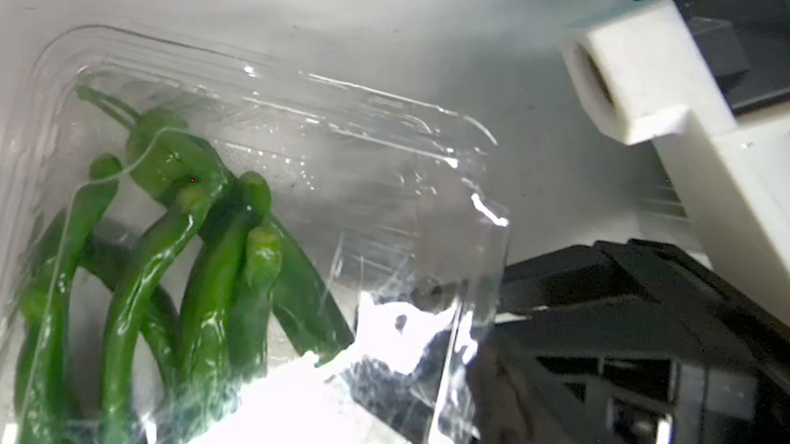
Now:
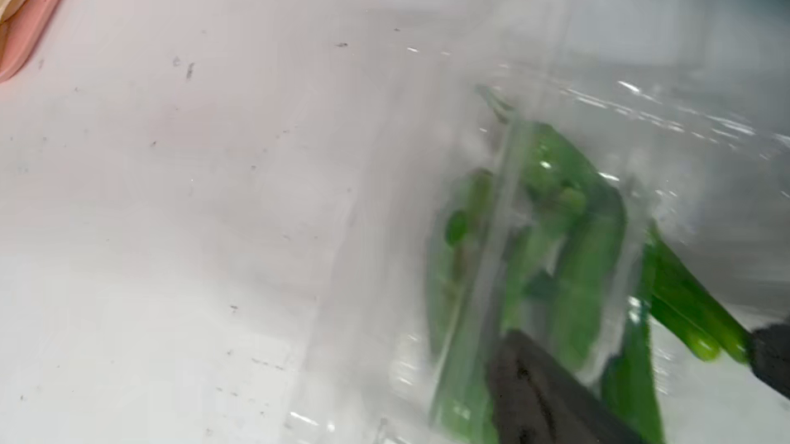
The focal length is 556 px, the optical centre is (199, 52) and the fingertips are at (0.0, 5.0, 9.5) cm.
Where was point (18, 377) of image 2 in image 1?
out of view
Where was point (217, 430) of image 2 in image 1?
out of view
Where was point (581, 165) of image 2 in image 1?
[207, 163]
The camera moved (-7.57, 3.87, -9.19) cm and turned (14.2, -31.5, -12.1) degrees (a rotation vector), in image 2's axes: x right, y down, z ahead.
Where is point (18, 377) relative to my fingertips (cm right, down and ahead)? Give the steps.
Match in image 1: out of view, so can't triangulate
Depth ≈ 28.5 cm
Right of the camera ≈ -9.3 cm
Down from the camera ≈ 15.7 cm
From the fingertips = (right, down, depth) − fingertips = (-9.3, 15.7, 28.5) − (0.0, 5.0, 9.5) = (-9.3, 10.7, 19.0) cm
Would closing now pinch that exact spot? no
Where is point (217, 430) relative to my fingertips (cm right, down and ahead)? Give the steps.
Match in image 1: out of view, so can't triangulate
Depth ≈ 25.6 cm
Right of the camera ≈ 0.9 cm
Down from the camera ≈ 16.3 cm
From the fingertips = (right, down, depth) − fingertips = (0.9, 16.3, 25.6) − (0.0, 5.0, 9.5) = (0.9, 11.3, 16.1) cm
Would closing now pinch that exact spot? no
